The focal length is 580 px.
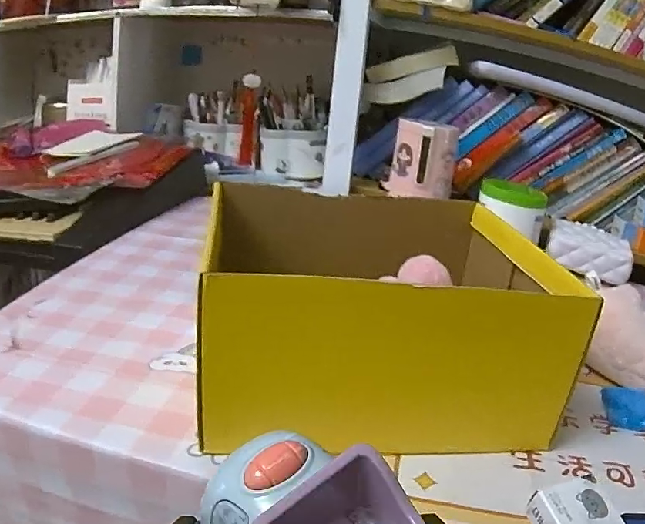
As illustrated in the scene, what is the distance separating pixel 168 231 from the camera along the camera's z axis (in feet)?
2.370

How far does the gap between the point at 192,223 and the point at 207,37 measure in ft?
1.887

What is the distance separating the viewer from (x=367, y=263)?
53.2 cm

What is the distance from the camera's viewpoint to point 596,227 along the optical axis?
867 millimetres

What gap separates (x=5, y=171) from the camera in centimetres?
75.3

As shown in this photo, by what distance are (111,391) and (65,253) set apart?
1.061 ft

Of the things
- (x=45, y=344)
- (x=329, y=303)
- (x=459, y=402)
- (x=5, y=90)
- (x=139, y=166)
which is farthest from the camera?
(x=5, y=90)

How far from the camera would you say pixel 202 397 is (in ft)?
1.036

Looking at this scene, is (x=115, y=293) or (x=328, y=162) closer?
(x=115, y=293)

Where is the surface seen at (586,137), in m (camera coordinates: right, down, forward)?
(0.414, -0.215, 0.838)

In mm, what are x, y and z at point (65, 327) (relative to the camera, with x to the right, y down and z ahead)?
(-223, 49, 465)

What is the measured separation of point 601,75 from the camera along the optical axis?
83.6 centimetres

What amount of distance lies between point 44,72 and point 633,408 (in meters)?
1.355

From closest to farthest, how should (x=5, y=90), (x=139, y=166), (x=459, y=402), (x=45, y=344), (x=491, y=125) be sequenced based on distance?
(x=459, y=402)
(x=45, y=344)
(x=139, y=166)
(x=491, y=125)
(x=5, y=90)

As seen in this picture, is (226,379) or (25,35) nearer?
(226,379)

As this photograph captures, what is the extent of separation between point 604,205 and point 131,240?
71.0 cm

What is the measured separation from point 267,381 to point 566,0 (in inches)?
30.85

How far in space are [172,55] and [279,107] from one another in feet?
0.908

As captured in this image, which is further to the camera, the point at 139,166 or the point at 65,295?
the point at 139,166

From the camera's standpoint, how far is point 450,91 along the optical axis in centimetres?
87.2

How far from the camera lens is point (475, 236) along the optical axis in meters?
0.526

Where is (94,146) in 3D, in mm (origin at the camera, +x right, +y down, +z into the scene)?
(-359, -199, 864)

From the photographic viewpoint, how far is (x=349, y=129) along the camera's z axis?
32.80 inches
